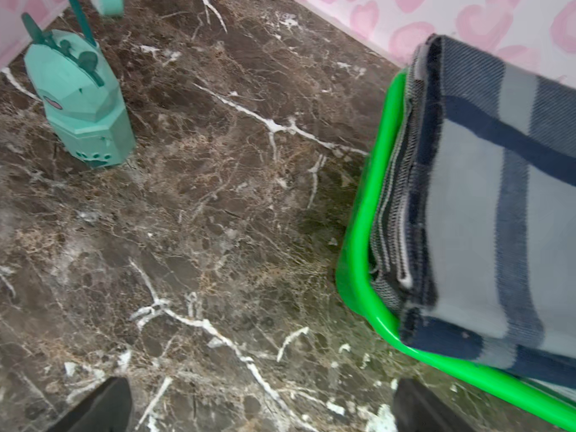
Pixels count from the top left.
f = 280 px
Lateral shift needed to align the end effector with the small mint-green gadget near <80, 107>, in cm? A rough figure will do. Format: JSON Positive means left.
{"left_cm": 13}
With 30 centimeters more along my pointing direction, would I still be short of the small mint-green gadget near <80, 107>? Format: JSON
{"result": false}
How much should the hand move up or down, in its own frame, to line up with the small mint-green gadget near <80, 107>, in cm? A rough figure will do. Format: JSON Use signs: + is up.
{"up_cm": 7}
